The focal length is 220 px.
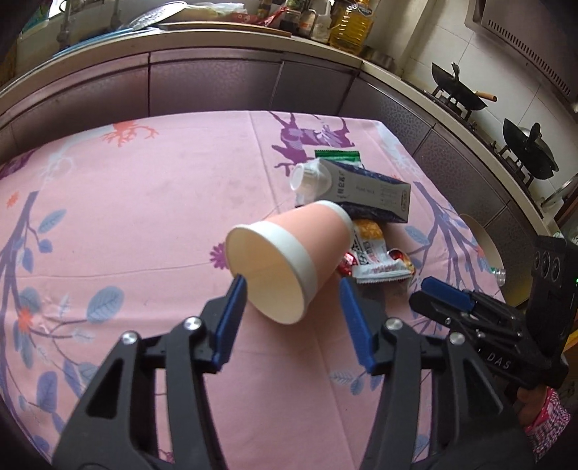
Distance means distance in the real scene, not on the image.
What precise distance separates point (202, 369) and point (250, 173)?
0.218m

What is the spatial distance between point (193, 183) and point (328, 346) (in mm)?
205

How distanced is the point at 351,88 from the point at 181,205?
88.2 centimetres

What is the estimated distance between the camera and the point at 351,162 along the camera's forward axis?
279mm

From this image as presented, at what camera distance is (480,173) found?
51.3cm

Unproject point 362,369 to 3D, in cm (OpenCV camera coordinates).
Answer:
(6.1, 11.3, 15.6)

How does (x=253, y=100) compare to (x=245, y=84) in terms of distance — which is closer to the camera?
(x=245, y=84)

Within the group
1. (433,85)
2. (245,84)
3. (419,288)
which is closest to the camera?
(419,288)

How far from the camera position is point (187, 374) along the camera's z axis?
0.054 m

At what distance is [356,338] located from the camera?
8.6 cm

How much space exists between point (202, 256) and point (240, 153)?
0.151 meters

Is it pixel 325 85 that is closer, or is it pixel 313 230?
pixel 313 230

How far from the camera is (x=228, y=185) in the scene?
229 mm

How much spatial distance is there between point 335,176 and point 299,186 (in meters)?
0.036

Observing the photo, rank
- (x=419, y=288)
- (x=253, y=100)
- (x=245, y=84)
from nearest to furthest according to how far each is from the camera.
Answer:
(x=419, y=288)
(x=245, y=84)
(x=253, y=100)

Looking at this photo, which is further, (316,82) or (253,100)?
(316,82)

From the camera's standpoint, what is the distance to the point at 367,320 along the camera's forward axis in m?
0.083

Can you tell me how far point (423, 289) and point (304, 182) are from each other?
153 mm

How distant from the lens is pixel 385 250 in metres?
0.206

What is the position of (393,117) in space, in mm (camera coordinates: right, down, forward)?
(390, -437, 685)

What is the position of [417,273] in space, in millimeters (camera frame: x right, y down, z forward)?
(152, 46, 230)

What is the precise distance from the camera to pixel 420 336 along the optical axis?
0.228 feet

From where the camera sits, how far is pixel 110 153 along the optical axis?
0.211m
